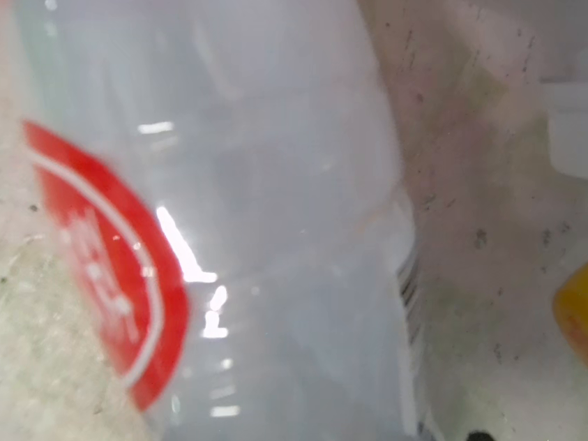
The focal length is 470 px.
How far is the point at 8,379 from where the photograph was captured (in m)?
0.112

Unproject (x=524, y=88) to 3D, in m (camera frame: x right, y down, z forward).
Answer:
(0.059, -0.031, 0.112)

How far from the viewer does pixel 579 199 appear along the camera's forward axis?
0.121m

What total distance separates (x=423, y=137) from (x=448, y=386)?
64 millimetres

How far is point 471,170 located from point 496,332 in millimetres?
43

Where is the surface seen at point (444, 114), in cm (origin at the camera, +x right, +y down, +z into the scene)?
(3.7, -2.4, 11.1)

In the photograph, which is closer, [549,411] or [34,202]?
[34,202]

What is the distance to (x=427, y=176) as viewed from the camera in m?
0.114

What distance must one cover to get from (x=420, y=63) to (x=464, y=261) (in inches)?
1.93

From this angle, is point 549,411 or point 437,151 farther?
point 549,411

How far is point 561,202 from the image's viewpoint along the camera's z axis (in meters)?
0.120

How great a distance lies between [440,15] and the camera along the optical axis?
10.6 centimetres

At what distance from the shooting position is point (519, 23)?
0.109 meters

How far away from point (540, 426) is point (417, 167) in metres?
0.083

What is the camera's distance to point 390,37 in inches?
4.14

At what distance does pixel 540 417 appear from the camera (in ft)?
0.440
